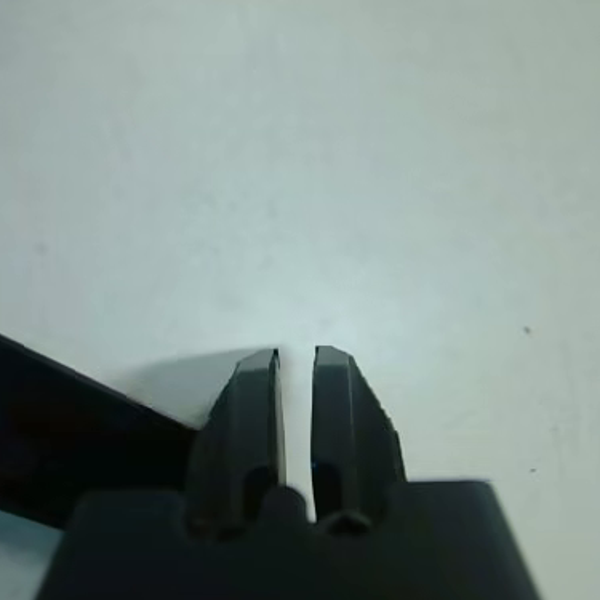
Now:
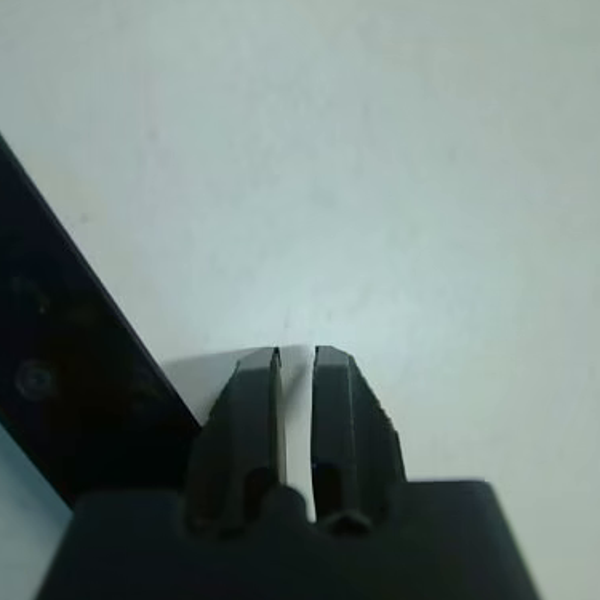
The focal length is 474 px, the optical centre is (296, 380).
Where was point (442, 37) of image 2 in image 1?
[349, 136]
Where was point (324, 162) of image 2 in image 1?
[229, 267]
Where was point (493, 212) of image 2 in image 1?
[406, 300]
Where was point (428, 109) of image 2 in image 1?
[336, 207]
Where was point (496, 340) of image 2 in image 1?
[414, 424]
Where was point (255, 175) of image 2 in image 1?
[155, 285]
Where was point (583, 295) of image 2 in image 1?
[500, 372]
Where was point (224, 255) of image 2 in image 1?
[124, 367]
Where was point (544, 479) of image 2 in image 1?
hidden
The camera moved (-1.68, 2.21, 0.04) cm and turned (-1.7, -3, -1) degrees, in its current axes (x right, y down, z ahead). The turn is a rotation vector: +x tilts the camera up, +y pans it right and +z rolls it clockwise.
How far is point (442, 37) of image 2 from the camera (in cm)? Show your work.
Match in image 1: (349, 136)
Lens distortion: small
Corrected for the turn = (349, 136) rotated by (1.7, 3, 1) degrees = (380, 117)
Shift in y = 117 - 37 = 80 px
Pixels from centre = 117 - 380 = -263 px
Depth = (focal length * move down - pixels from centre * move ahead) / shift = (474 * 2.21 - (-263) * 0.04) / 80 = (1047.54 - (-10.52)) / 80 = 1058.06 / 80 = 13.2 cm
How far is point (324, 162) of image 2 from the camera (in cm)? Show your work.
Match in image 1: (229, 267)
Lens distortion: small
Corrected for the turn = (229, 267) rotated by (1.7, 3, 1) degrees = (256, 252)
Shift in y = 252 - 162 = 90 px
Pixels from centre = 252 - 380 = -128 px
Depth = (focal length * move down - pixels from centre * move ahead) / shift = (474 * 2.21 - (-128) * 0.04) / 90 = (1047.54 - (-5.12)) / 90 = 1052.66 / 90 = 11.7 cm
